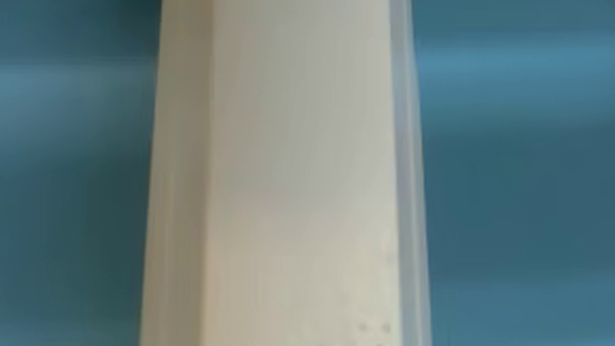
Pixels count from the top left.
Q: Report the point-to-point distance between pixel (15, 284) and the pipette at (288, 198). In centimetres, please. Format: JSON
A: {"estimate_cm": 4.5}
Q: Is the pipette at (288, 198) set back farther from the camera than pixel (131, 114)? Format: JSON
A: {"estimate": false}
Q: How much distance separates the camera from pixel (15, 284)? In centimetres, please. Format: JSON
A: {"estimate_cm": 8.4}
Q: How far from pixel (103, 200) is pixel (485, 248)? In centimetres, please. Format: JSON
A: {"estimate_cm": 5.1}
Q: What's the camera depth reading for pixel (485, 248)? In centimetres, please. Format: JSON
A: {"estimate_cm": 9.3}
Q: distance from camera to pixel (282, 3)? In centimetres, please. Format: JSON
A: {"estimate_cm": 6.4}
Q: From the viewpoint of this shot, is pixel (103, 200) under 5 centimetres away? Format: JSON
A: {"estimate": false}
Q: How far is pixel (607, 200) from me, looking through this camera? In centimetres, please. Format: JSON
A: {"estimate_cm": 9.8}
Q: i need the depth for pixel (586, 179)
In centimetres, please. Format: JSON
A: {"estimate_cm": 9.9}
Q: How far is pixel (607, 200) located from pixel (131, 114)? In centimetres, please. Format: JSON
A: {"estimate_cm": 6.7}
